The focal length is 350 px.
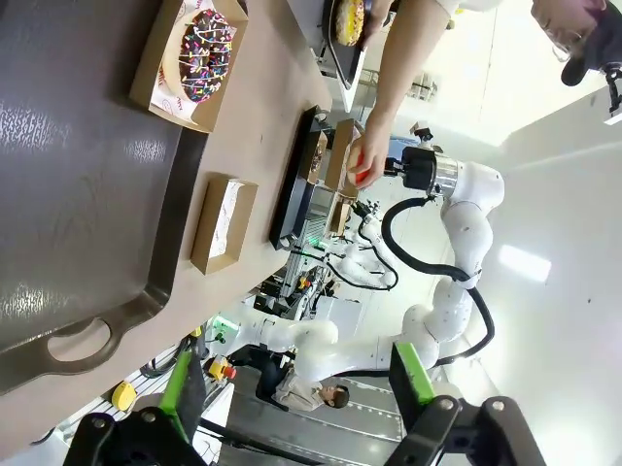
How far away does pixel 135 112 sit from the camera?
285mm

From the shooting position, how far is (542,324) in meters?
2.22

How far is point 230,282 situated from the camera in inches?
28.59

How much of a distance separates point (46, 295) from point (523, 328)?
3.10 m

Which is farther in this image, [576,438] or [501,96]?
[501,96]

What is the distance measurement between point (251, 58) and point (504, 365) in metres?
3.06

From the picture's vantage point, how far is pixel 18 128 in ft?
0.56

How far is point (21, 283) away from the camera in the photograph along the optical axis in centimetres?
20.7

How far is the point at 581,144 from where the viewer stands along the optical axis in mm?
2180

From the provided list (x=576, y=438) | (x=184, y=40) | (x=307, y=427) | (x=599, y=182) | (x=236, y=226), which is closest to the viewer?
(x=184, y=40)

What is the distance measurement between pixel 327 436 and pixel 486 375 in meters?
2.06

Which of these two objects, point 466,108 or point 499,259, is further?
point 466,108

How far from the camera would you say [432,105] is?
13.846 feet

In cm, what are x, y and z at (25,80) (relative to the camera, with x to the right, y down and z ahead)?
(-18.2, -10.4, 16.0)

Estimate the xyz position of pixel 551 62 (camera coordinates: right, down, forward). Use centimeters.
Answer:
(353.0, -254.1, 369.7)

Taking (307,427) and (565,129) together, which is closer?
(565,129)

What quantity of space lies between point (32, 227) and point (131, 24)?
0.18 meters

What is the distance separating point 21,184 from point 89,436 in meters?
0.20

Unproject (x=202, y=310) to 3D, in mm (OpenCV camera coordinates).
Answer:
(-184, 127, 611)

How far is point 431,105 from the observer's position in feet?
13.86

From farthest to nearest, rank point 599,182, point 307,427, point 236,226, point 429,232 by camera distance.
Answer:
point 429,232, point 307,427, point 599,182, point 236,226

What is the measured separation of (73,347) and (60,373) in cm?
4.4

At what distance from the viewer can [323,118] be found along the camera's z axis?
970 mm
